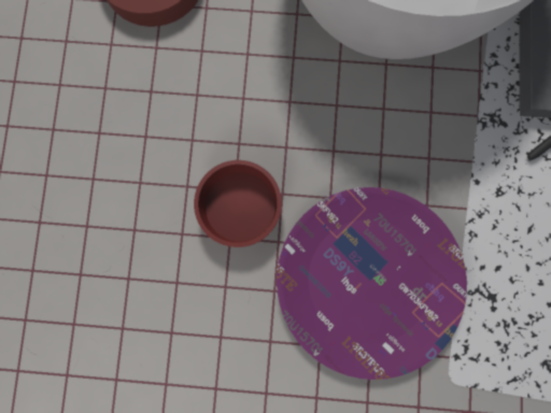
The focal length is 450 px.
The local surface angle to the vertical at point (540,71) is 90°.
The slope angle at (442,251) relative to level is 20°.
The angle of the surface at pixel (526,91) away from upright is 2°.
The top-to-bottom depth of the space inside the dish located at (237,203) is 2.6 centimeters.
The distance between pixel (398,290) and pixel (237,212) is 16.0 centimeters.
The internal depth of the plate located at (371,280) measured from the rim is 0.9 centimeters.
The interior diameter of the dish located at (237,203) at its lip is 6.8 centimeters.
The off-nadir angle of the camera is 7°.
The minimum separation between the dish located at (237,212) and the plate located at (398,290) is 1.4 centimeters.
